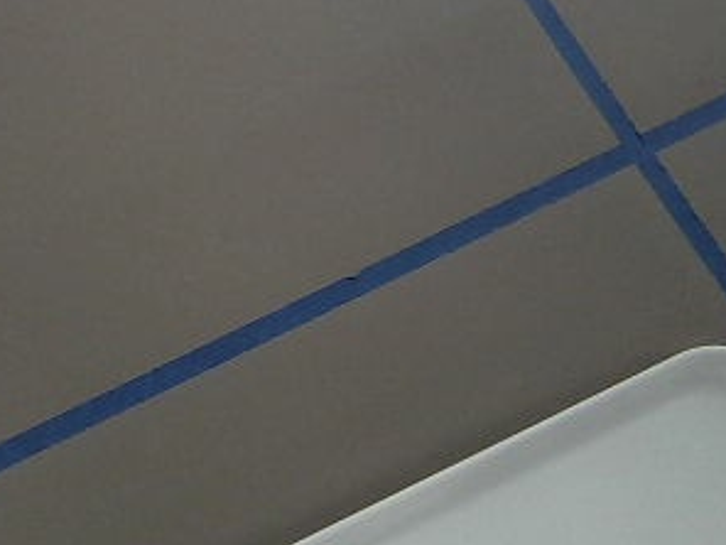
From the lens, the point at column 30, row 47 is about 48.6 centimetres away.
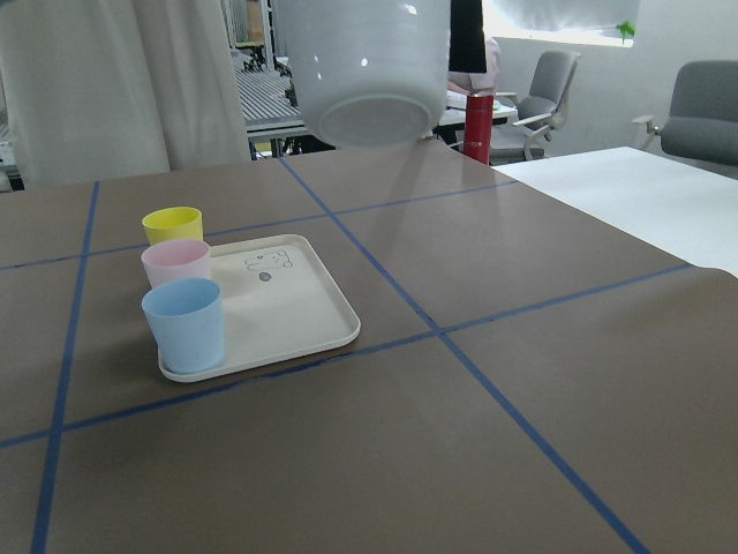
From the lens, the point at column 702, row 429 is about 46.9 centimetres away.
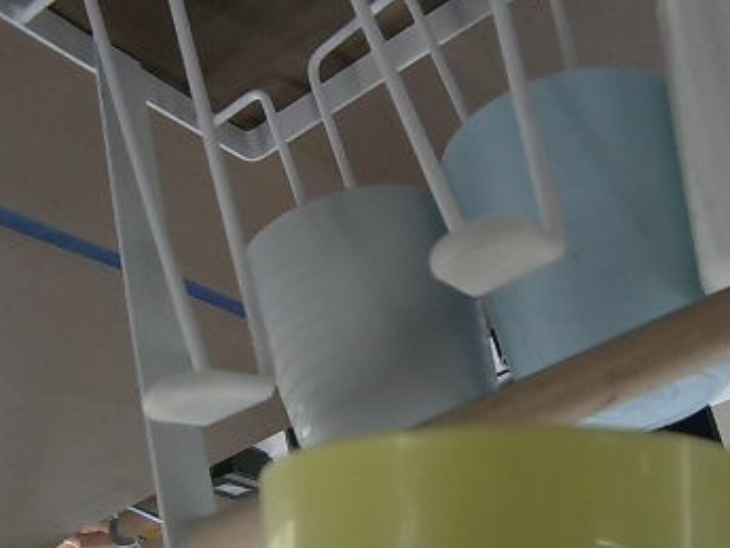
From the lens, the point at column 663, row 326 is about 19.0 centimetres away.
